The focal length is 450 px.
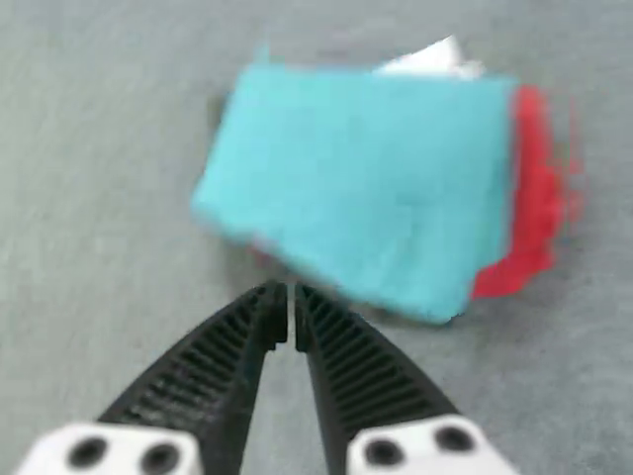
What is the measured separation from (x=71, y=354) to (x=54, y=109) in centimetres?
18.3

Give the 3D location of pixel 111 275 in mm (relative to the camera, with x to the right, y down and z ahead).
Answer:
(-143, 30, 322)

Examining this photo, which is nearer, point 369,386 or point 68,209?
point 369,386

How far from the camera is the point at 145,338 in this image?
31.5 centimetres

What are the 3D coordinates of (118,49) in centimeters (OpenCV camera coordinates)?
(-15.0, -14.2, 34.9)

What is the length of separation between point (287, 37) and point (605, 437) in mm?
363

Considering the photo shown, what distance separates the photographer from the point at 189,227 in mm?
326

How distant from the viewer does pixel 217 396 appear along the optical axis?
0.087m

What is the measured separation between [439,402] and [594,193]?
30.2 centimetres

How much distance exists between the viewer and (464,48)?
0.342 meters

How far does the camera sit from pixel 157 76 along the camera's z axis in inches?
13.57

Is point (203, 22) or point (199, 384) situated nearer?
point (199, 384)

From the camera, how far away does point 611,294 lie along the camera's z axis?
1.026ft

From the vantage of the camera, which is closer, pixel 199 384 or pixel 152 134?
pixel 199 384

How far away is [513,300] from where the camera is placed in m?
0.314

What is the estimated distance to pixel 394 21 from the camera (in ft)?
1.138

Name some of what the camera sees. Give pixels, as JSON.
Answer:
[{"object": "soft folded teal shirt", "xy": [366, 188]}, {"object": "folded red shirt", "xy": [534, 218]}]

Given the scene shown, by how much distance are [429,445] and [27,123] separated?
374 mm
